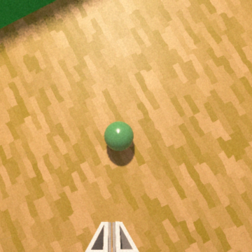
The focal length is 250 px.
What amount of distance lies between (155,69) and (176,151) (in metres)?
0.123

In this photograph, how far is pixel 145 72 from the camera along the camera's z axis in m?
0.368

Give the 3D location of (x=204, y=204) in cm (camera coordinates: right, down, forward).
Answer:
(10.4, 10.5, 33.7)

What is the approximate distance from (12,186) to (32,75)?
0.540 ft

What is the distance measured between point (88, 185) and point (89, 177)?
0.45 inches

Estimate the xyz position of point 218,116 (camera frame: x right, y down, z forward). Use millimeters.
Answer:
(129, -13, 356)

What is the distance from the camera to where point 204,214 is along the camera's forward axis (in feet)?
1.100

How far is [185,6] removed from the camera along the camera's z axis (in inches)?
15.10

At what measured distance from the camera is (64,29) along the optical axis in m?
0.380

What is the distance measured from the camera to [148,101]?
36.1 centimetres

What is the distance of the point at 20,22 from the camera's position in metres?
0.384

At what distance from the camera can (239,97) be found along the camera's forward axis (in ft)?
1.181

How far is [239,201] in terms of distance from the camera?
1.107 feet

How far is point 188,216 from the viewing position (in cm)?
33.5

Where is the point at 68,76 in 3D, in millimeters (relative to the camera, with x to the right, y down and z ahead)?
(-87, -74, 368)
